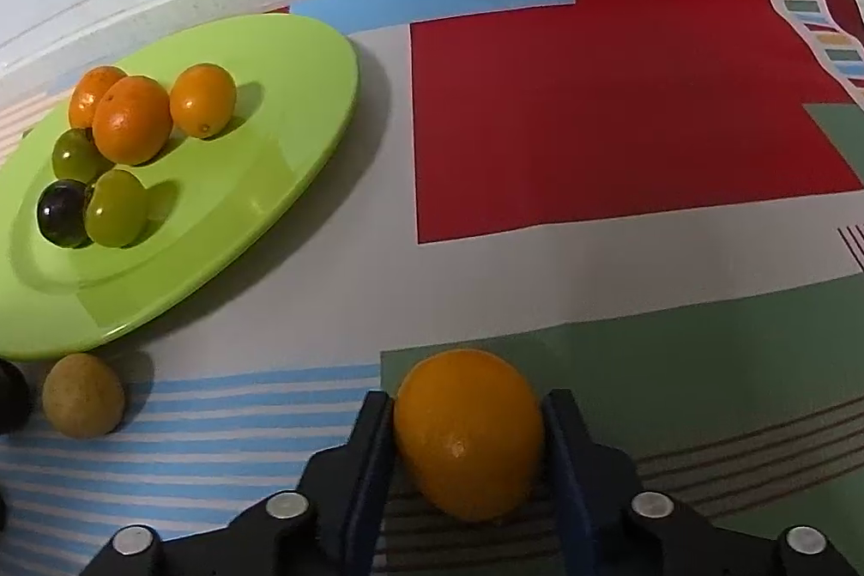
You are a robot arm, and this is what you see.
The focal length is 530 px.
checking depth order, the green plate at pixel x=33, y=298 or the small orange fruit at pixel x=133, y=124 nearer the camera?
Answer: the green plate
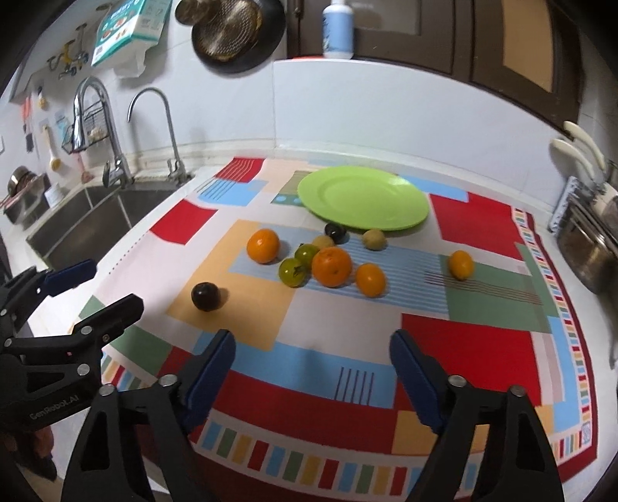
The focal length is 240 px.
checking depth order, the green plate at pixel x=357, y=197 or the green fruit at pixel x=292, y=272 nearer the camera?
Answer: the green fruit
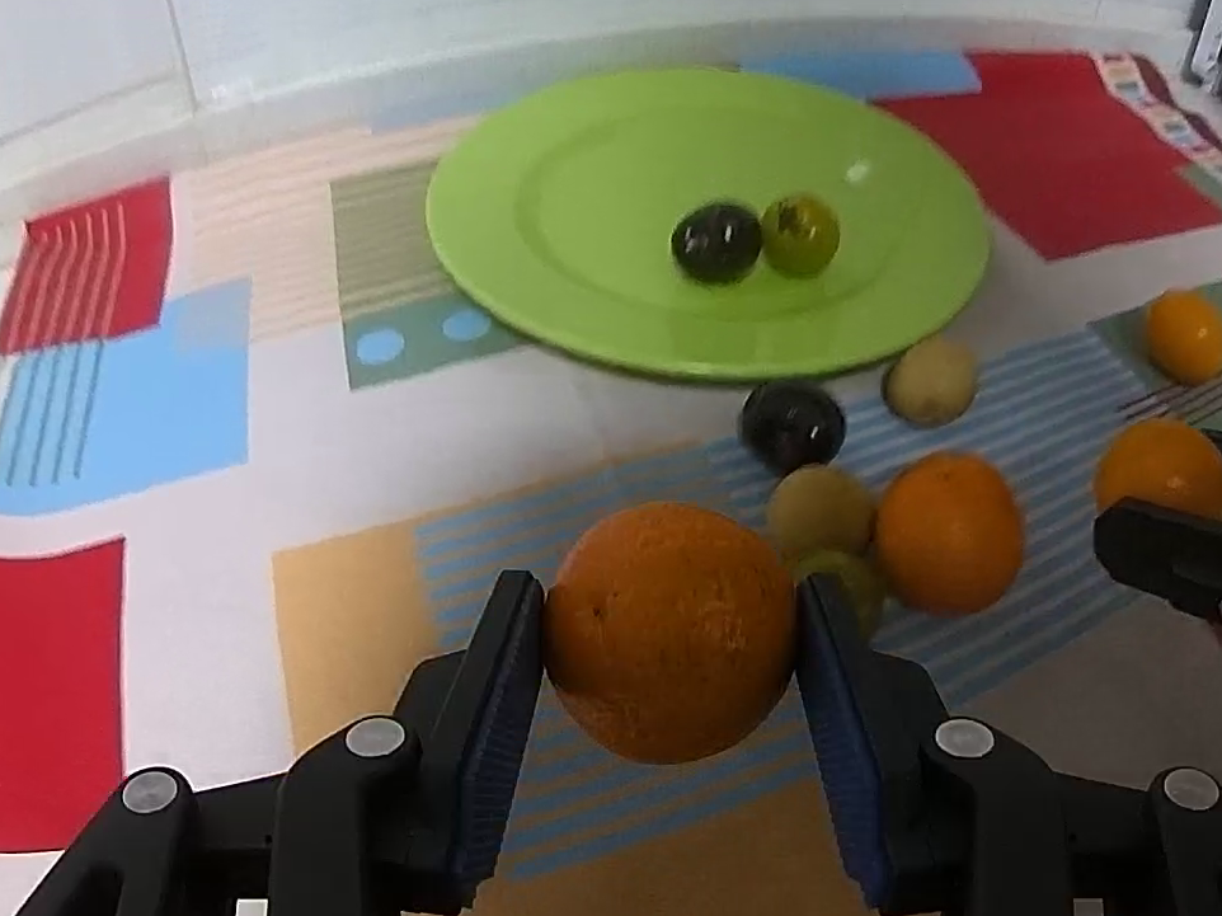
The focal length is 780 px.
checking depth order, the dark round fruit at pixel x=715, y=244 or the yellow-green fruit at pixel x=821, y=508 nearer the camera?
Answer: the yellow-green fruit
